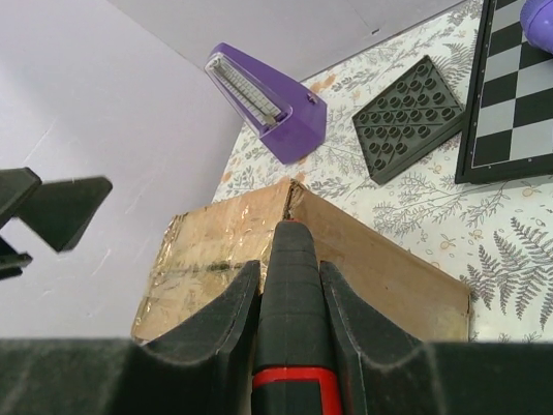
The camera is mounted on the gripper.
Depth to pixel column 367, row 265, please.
25.9 cm.
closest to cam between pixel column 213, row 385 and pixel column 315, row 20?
Pixel column 213, row 385.
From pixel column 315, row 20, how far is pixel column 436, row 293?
56.0 cm.
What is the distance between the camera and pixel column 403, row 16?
63.2 cm.
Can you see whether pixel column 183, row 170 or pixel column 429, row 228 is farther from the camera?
Pixel column 183, row 170.
